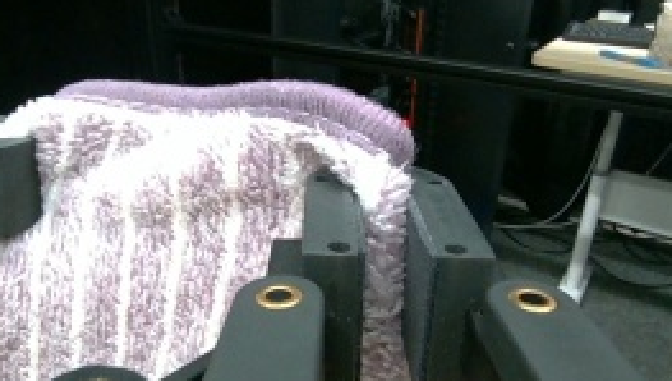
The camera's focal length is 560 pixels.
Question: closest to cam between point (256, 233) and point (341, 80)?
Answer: Point (256, 233)

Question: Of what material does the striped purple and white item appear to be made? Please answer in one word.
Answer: Fabric

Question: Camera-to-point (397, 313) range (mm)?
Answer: ~96 mm

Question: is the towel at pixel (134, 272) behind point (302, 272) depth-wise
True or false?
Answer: True

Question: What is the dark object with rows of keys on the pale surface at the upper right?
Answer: It is a computer keyboard.

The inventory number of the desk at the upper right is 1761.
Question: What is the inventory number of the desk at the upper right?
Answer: The inventory number of the desk is 1761.

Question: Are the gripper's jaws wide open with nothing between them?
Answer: No, the jaws have fabric between them.

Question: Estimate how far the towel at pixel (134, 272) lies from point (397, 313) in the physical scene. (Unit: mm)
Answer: ~63 mm

